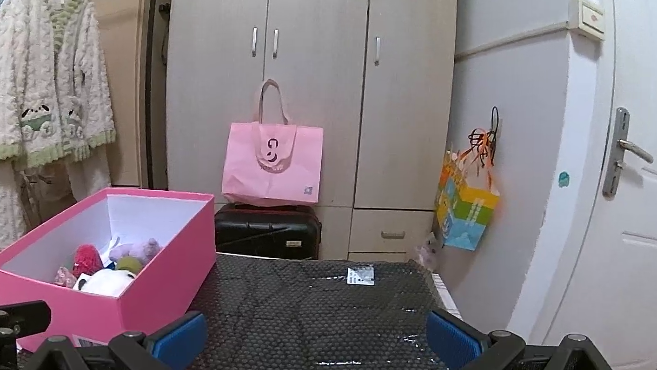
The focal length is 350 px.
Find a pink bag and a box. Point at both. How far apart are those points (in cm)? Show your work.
Pink bag: at (272, 164), depth ≈ 110.0 cm
Box: at (130, 214), depth ≈ 51.8 cm
Difference across the image ≈ 25.9 cm
Depth difference = 110.0 - 51.8 = 58.2 cm
Distance = √(difference across the image² + depth difference²) = √(25.9² + 58.2²) = 63.7 cm
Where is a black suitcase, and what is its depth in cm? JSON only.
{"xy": [288, 233], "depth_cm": 107.9}
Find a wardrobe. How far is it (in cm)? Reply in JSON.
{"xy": [339, 8], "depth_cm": 101.7}
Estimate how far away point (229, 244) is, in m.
1.080
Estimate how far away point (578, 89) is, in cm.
54.8
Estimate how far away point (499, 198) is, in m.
0.848
